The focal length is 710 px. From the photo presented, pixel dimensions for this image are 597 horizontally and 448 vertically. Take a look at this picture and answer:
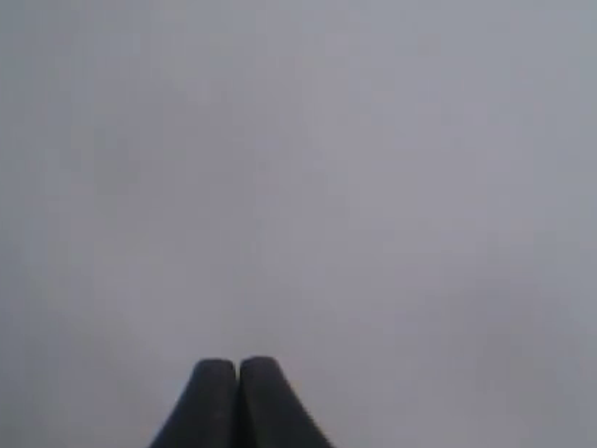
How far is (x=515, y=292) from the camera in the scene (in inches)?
25.71

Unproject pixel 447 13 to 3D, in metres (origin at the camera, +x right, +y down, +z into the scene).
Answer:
(0.130, -0.185, 0.641)

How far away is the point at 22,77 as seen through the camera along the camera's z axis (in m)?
0.874

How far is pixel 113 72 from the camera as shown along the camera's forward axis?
2.665 feet

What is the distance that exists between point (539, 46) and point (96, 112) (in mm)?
493

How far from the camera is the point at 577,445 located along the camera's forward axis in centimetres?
64.8

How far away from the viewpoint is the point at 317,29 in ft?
2.283

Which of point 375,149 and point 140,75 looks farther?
point 140,75

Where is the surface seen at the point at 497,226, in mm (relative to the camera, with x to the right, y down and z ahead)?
(175, 2, 652)

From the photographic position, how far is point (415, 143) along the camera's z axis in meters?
0.671

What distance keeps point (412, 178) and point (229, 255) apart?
0.734 ft

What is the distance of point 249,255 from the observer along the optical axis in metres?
0.771

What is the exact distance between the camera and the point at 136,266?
33.26 inches

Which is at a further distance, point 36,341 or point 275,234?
point 36,341

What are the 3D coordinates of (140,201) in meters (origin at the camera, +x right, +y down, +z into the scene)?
(-0.185, -0.026, 0.826)

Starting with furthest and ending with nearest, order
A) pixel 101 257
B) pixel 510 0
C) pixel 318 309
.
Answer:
pixel 101 257 > pixel 318 309 > pixel 510 0

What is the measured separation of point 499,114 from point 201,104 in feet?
1.015

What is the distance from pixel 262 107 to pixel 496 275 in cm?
28.1

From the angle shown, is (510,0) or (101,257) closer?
(510,0)

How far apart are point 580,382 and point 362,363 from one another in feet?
0.647

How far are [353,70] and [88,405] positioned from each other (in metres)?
0.561

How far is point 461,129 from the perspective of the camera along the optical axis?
2.139 feet

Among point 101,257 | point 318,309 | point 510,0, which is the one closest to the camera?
point 510,0
